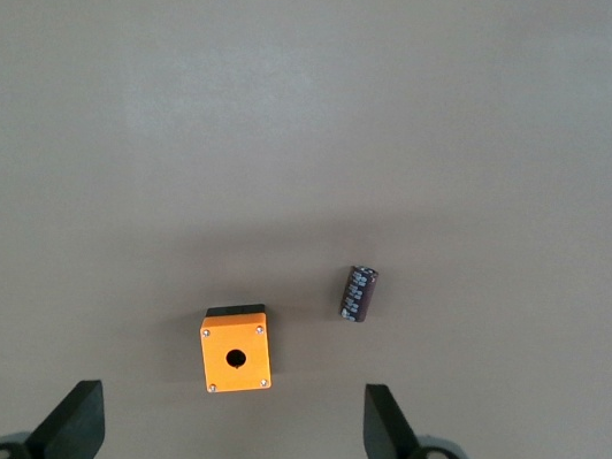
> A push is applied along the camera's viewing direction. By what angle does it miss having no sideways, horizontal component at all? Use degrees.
12
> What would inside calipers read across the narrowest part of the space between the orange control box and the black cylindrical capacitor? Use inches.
3.6
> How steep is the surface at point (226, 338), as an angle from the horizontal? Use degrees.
2
